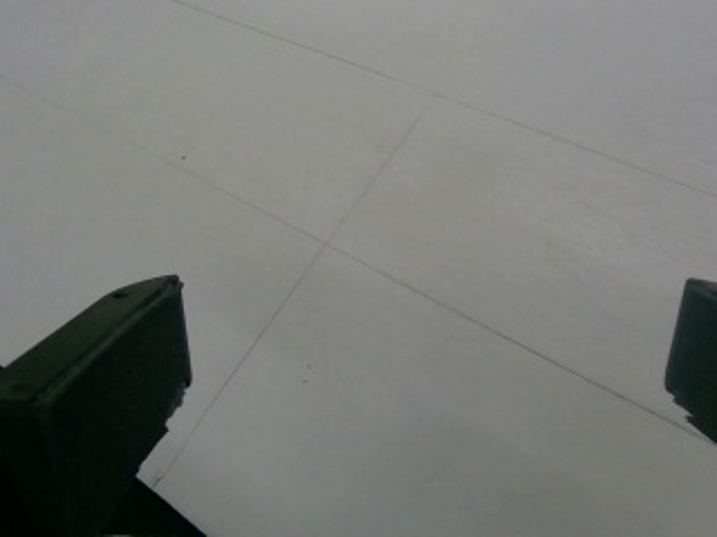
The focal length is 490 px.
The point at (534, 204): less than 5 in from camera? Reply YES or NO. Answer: NO
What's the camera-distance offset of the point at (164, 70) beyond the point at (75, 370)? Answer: I'd say 7.9 in.
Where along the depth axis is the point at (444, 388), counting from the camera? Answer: 6.8 in, roughly.
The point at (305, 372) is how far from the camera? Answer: The point at (305, 372) sits about 7.1 in away.
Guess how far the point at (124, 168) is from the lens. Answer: It's 9.4 in away.
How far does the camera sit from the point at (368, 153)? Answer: Somewhere near 8.7 in.
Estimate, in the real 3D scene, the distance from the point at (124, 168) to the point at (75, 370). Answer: The distance is about 7.9 in.
